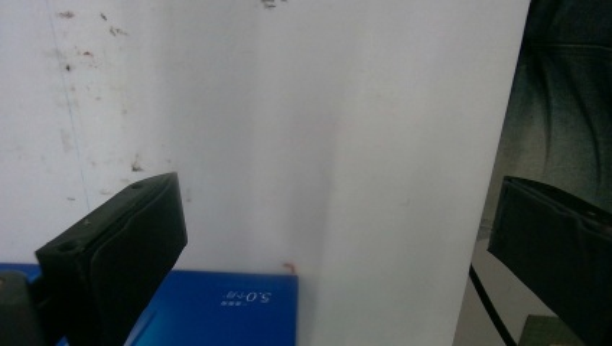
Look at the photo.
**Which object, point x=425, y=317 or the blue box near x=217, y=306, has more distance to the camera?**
Point x=425, y=317

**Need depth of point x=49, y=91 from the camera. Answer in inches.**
Around 8.1 in

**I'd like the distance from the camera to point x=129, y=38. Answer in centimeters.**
Around 19.6 cm

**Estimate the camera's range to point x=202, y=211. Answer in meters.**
Around 0.233 m

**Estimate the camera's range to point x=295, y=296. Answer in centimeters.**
Around 22.6 cm

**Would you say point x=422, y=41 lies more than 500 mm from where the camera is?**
No

